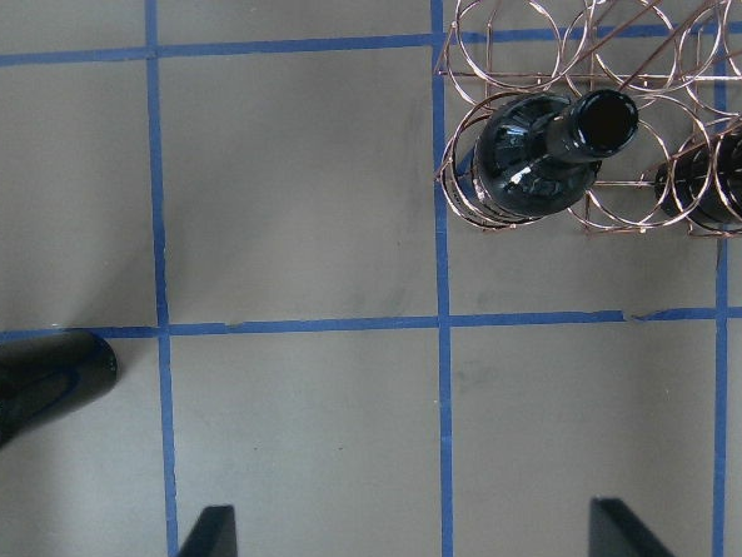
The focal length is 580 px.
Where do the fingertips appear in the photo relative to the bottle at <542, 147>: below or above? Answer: The fingertips appear below the bottle at <542, 147> in the photo.
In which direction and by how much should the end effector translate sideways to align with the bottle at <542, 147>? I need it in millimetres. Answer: The TCP must translate sideways to align with the bottle at <542, 147>, by 77 millimetres to the right.
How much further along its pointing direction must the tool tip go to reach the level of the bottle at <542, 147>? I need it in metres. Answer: To be level with the bottle at <542, 147>, the gripper must still advance 0.144 metres.
